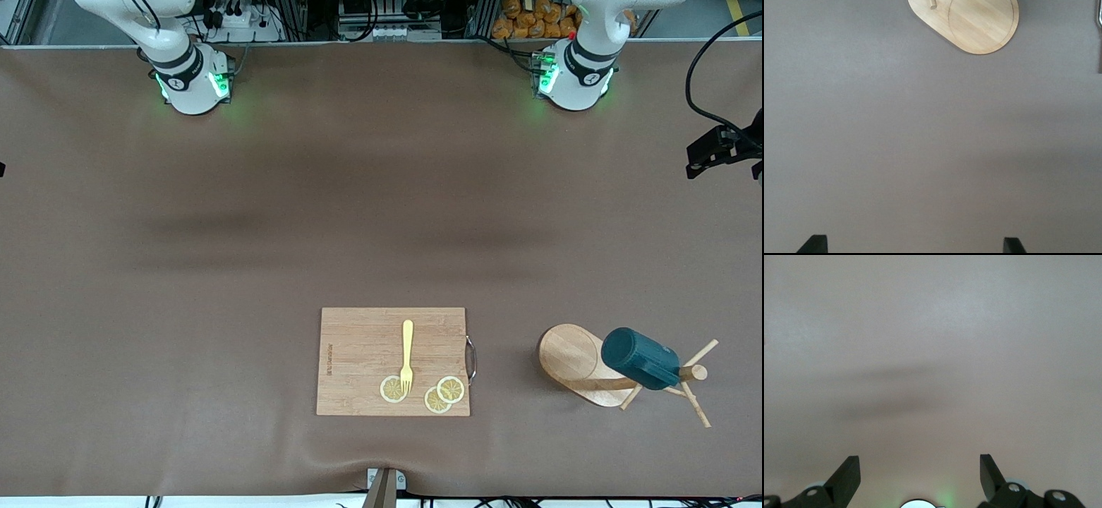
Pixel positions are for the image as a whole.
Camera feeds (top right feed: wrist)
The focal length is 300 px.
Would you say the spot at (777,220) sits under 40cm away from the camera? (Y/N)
N.

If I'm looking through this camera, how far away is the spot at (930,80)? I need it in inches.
It's roughly 23.0in from the lens.

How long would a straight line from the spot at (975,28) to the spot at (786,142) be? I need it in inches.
Roughly 17.4in in a straight line.

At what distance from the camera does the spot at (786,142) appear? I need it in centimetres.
It's 61.6cm away.

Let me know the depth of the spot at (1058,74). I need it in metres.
The spot at (1058,74) sits about 0.572m away.

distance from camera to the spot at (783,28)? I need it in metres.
Around 0.582m.

